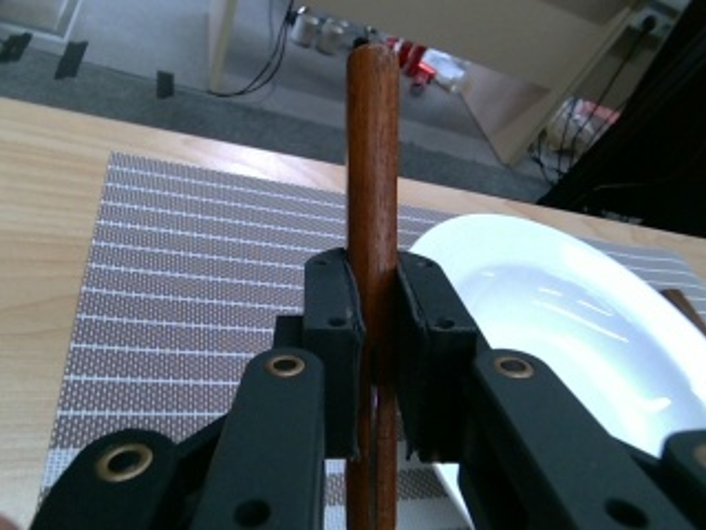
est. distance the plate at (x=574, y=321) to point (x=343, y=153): 135.8cm
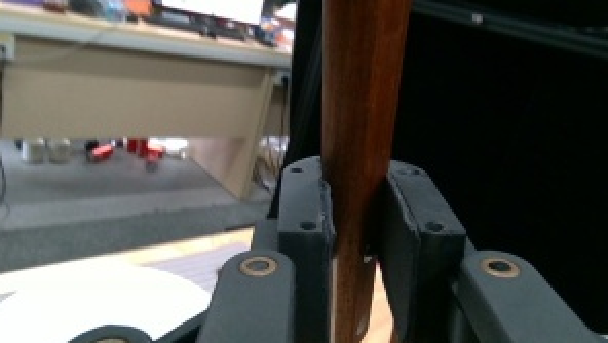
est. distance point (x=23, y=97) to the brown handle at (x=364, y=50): 169.8cm
